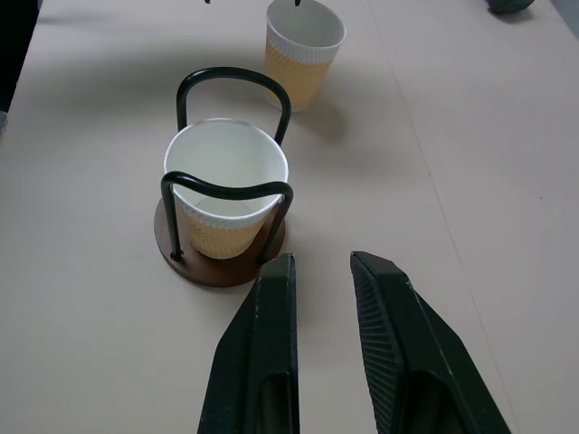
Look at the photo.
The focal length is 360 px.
| depth separation the surface at (242, 309) to the surface at (460, 263) | 26.9 cm. |
| farther from viewpoint the surface at (390, 48) vs the surface at (19, 341) | The surface at (390, 48). |
| deeper of the surface at (134, 294) and the surface at (325, 22) | The surface at (325, 22). |
